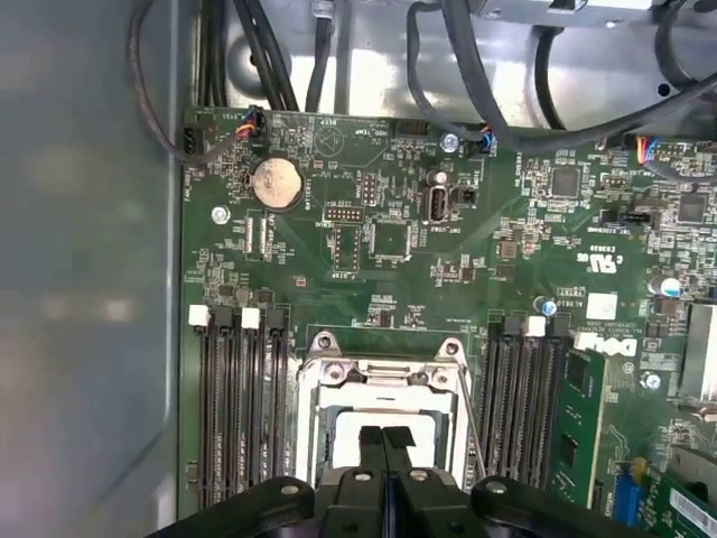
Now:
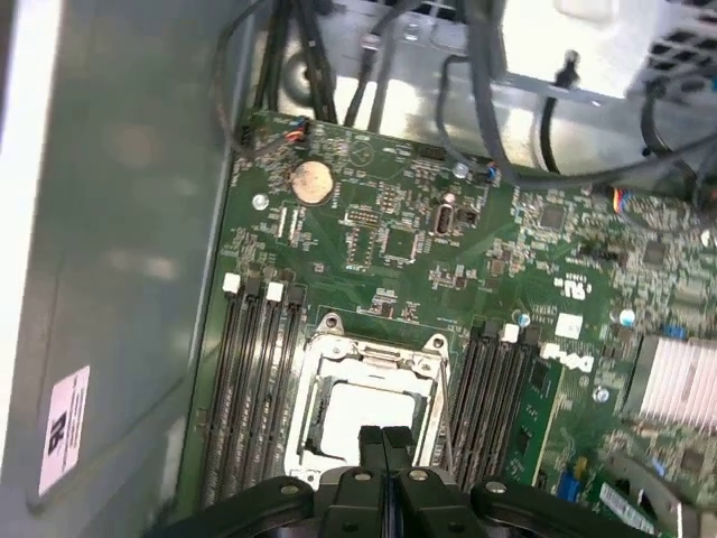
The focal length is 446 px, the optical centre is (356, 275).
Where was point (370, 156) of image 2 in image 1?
[340, 142]
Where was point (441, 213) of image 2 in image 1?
[434, 197]
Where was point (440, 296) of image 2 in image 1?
[447, 294]
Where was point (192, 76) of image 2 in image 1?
[93, 71]
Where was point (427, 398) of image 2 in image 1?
[448, 414]
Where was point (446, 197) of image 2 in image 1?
[436, 177]
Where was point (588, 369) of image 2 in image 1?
[631, 353]
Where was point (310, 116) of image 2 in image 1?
[265, 106]
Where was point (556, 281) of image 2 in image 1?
[579, 257]
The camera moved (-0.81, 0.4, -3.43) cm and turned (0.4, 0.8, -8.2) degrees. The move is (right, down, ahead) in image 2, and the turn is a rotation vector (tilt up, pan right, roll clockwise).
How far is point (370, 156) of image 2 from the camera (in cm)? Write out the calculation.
In image 1: (340, 142)
Lens distortion: small
With the camera's turn undone = (340, 142) rotated by (-0.4, -0.8, 8.2) degrees = (353, 144)
Shift in x = 353 - 370 = -17 px
Pixels from centre = 353 - 356 = -3 px
Depth = (focal length * move right - pixels from centre * move ahead) / shift = (446 * (-0.81) - (-3) * (-3.43)) / (-17) = (-361.26 - 10.29) / (-17) = -371.55 / (-17) = 21.9 cm
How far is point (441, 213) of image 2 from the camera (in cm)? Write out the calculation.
In image 1: (434, 197)
Lens distortion: small
With the camera's turn undone = (434, 197) rotated by (-0.4, -0.8, 8.2) degrees = (438, 212)
Shift in x = 438 - 441 = -3 px, too small to triangulate
Depth by eye: about 21.5 cm
